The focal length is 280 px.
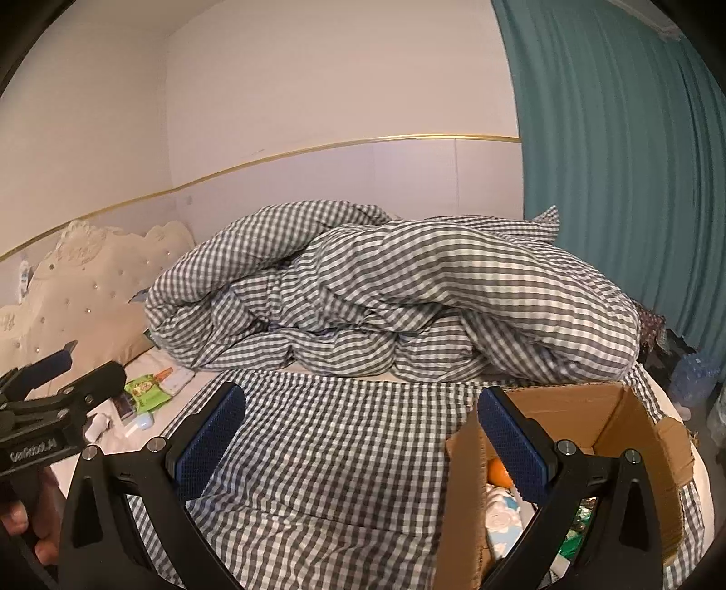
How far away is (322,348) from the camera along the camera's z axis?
63.6 centimetres

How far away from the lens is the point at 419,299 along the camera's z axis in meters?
0.521

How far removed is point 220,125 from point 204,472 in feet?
5.937

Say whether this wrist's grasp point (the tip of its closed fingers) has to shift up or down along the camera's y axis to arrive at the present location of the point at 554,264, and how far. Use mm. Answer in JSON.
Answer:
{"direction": "up", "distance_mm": 103}

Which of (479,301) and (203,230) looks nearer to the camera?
(479,301)

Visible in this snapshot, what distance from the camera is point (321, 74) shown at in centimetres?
104.8

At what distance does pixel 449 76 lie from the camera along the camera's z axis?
0.945m

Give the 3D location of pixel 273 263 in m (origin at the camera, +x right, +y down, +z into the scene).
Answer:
(-0.218, -0.101, 0.658)

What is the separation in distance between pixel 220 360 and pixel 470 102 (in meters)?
1.438

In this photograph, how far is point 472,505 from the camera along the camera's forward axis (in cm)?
21.2

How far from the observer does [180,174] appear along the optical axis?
4.698 ft

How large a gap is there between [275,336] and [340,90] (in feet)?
3.963

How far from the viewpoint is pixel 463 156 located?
112.2 cm

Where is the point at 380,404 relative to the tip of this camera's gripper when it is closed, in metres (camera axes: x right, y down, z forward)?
(0.033, 0.162, 0.408)

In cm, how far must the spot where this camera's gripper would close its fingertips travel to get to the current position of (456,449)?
30.2

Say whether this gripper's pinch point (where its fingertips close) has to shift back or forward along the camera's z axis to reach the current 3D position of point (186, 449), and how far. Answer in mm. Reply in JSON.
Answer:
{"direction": "back", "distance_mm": 64}

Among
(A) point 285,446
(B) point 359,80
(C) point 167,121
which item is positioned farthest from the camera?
(C) point 167,121

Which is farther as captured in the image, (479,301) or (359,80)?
(359,80)

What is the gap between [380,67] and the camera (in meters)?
0.988

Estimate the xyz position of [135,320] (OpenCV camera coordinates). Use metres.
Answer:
(-0.859, 0.060, 0.799)

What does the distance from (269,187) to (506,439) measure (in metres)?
1.572

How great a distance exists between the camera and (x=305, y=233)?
634 mm

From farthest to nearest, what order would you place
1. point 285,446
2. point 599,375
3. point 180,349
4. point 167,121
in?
point 167,121
point 180,349
point 285,446
point 599,375

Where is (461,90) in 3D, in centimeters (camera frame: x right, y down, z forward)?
(46.0, -100.3, 96.7)

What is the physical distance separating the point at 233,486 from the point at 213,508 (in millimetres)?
59

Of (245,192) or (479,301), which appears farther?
(245,192)

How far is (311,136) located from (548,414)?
4.758 feet
